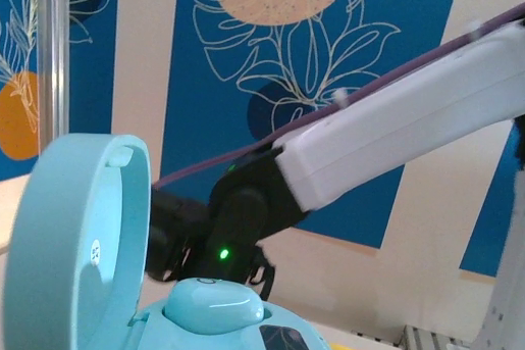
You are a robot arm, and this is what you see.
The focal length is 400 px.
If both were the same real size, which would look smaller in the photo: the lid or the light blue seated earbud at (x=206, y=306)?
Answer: The light blue seated earbud
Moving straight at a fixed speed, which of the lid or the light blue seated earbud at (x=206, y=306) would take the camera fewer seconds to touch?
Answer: The lid
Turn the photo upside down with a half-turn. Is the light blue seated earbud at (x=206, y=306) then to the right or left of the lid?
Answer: Left
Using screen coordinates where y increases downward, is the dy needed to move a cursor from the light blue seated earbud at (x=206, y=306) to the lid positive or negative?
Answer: Negative
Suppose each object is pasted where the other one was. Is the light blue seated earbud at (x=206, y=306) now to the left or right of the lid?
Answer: Left
